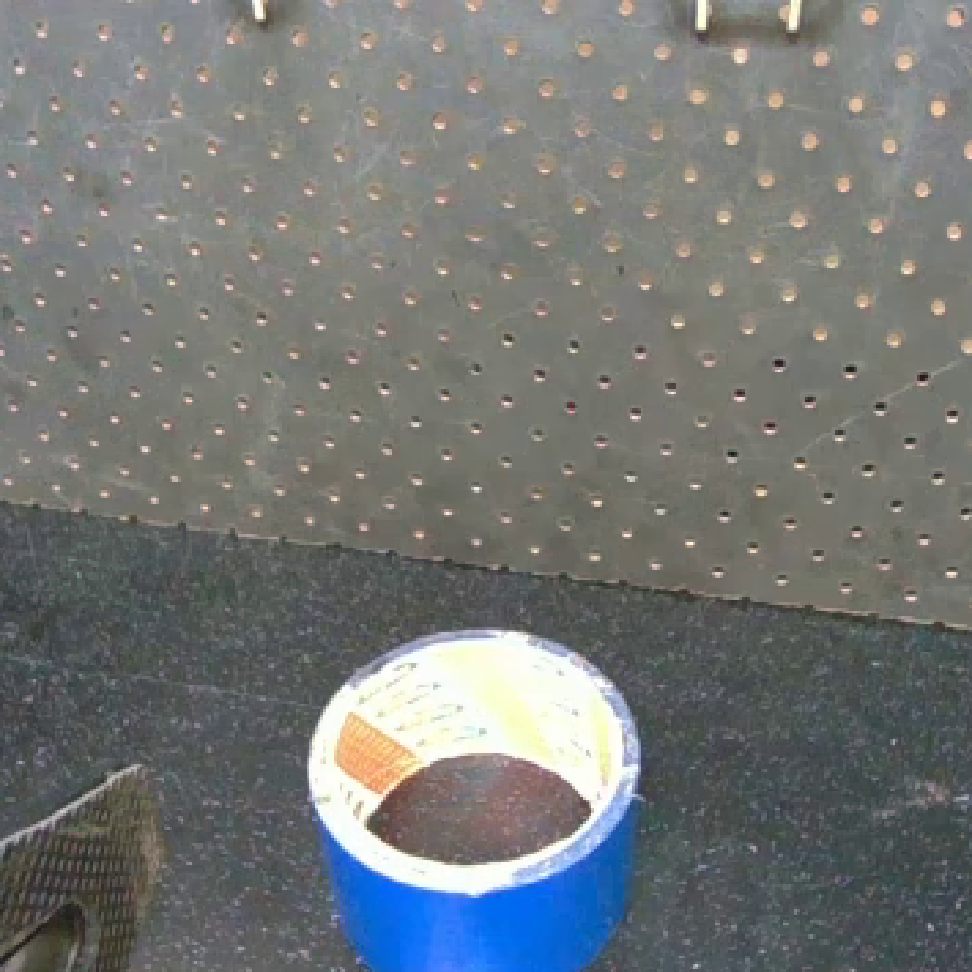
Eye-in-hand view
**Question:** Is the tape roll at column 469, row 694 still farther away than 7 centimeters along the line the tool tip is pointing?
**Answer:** Yes

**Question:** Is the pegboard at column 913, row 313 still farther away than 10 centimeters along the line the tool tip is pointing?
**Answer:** Yes

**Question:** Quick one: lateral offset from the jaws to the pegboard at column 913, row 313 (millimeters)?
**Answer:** Something like 101 millimeters to the right.

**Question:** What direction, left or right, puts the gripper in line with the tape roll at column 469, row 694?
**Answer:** For the tape roll at column 469, row 694, it's left.

